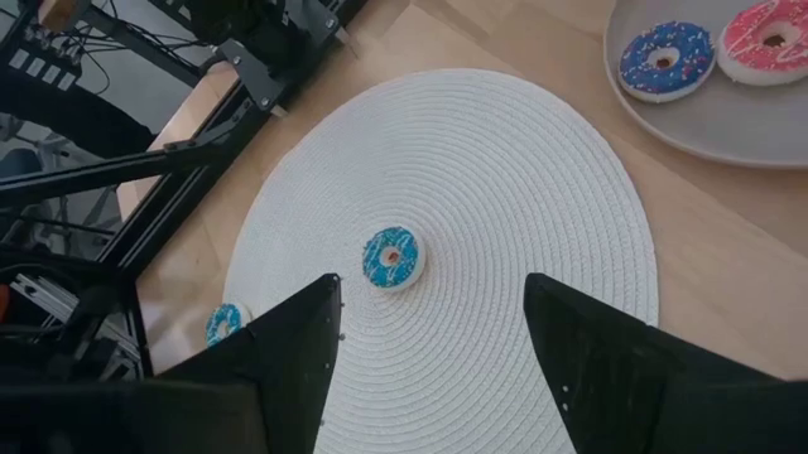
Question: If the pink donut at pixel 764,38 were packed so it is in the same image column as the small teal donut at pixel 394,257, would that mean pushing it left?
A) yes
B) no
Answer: A

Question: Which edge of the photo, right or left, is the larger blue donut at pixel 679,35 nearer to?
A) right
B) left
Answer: A

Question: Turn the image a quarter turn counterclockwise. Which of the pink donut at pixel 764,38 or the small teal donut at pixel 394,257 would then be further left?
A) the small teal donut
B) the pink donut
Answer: B

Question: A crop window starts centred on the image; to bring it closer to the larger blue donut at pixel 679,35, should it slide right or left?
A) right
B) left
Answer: A

